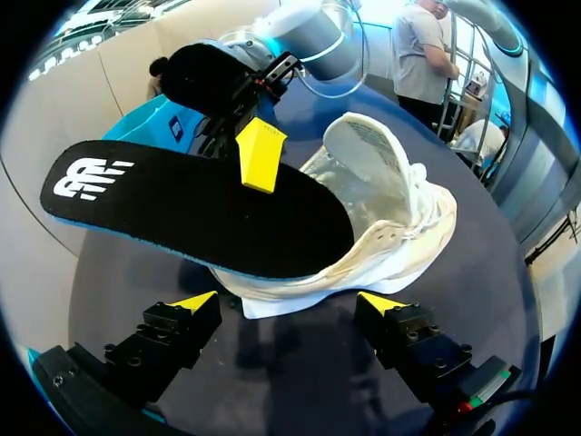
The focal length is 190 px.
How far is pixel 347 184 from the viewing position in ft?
0.52

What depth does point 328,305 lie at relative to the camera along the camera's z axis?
0.18 metres

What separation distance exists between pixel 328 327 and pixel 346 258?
3.92 inches

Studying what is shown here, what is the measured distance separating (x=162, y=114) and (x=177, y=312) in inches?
15.20

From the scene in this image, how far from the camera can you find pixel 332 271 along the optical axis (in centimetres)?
11.6

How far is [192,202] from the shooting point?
82mm

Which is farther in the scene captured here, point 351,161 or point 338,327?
point 338,327

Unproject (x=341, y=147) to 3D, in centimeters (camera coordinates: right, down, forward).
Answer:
(3.9, -5.5, 12.9)

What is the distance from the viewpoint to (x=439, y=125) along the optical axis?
28.89 inches

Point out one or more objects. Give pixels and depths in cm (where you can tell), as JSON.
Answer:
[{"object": "shoe", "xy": [399, 210]}, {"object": "insole", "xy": [182, 210], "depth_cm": 7.7}]

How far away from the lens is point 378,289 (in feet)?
0.56

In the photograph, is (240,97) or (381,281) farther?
(381,281)

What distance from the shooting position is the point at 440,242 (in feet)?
0.50

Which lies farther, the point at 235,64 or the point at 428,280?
the point at 428,280

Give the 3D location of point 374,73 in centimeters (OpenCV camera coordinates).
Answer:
(89.2, -155.1, 139.4)

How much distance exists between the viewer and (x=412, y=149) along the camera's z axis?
0.33 m

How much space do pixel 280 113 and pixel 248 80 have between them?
384 millimetres

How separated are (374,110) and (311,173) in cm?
46.7
